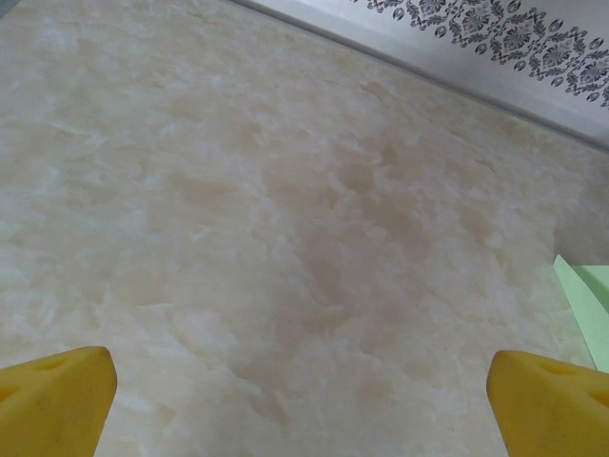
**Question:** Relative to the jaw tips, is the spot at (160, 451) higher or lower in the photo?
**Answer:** The spot at (160, 451) is lower in the photo.

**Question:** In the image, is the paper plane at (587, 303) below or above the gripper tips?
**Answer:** In the image, the paper plane at (587, 303) is above the gripper tips.

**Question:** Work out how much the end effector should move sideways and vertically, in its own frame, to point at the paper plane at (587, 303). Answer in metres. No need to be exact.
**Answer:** To center the paper plane at (587, 303) on the tool axis, the gripper moves 0.26 m to the right and 0.14 m down.

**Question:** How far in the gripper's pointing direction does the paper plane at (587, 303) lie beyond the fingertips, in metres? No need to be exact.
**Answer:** About 0.21 m along the axis.

